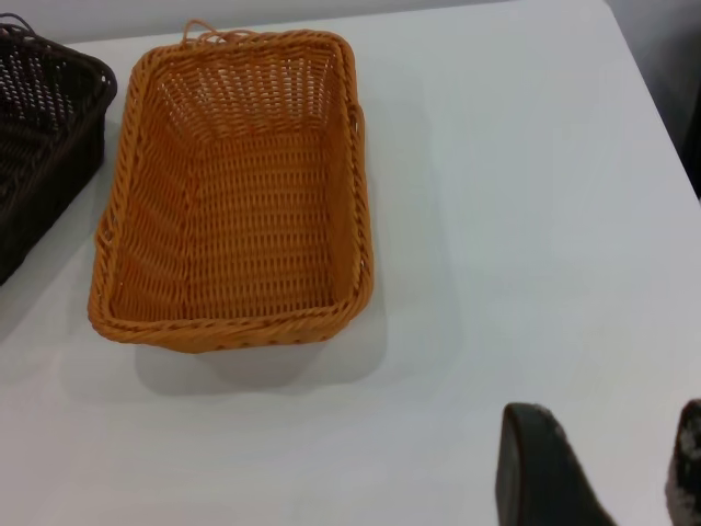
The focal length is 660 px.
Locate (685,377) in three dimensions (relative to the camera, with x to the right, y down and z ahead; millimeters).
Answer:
(247, 79, 489)

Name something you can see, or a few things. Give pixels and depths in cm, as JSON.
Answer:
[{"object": "brown basket", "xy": [236, 186], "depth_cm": 61.1}]

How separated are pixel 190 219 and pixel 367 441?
253 mm

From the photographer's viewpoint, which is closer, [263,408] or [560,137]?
[263,408]

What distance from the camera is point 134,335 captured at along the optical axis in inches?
17.02

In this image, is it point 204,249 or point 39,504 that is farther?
point 204,249

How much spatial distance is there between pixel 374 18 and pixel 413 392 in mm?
443

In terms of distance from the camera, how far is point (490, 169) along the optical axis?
2.000 feet

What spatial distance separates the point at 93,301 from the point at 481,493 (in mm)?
292

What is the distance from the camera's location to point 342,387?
0.50 meters

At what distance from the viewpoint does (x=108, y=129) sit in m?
0.68

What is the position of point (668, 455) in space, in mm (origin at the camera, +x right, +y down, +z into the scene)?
(221, 127, 459)

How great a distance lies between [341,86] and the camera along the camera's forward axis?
56.6cm

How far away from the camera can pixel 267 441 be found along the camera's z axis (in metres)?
0.48

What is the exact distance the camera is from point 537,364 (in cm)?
50.2

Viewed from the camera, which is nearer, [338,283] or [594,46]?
[338,283]

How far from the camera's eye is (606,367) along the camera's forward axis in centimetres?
49.7

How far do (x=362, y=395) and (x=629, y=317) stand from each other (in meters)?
0.21
